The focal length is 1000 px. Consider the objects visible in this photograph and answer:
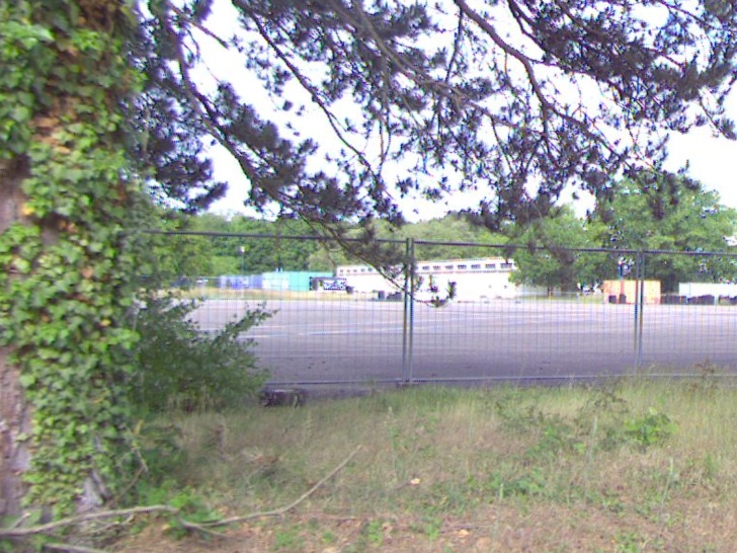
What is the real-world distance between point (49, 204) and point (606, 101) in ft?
24.7

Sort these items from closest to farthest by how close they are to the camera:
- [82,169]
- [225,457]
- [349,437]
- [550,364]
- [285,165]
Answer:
[82,169]
[225,457]
[349,437]
[285,165]
[550,364]

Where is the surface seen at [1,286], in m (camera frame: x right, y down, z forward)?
(-1.32, 0.04, 4.17)

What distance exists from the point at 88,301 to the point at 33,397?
406 millimetres

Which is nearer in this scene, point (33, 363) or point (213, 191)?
point (33, 363)

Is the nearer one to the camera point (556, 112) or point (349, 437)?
point (349, 437)

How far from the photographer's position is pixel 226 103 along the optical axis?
11.4 meters

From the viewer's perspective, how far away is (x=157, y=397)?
1047cm

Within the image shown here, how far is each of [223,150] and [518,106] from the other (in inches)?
121

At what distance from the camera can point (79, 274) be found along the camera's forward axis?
4.33m

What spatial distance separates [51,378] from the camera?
14.1 ft

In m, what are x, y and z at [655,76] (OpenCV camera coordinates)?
(3.18, -2.17, 10.78)

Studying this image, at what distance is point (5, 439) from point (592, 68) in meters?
8.55

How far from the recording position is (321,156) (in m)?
10.7

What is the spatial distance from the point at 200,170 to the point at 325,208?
3.02m

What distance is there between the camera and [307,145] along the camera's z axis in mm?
12503

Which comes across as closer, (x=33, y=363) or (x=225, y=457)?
(x=33, y=363)

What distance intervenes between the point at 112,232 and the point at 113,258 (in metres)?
0.11

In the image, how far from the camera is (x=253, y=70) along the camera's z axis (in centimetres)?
1252

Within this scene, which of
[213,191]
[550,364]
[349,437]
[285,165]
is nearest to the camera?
[349,437]

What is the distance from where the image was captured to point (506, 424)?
792 centimetres

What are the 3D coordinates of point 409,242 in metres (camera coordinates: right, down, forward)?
(0.58, -0.44, 13.69)

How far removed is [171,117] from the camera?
1271 centimetres
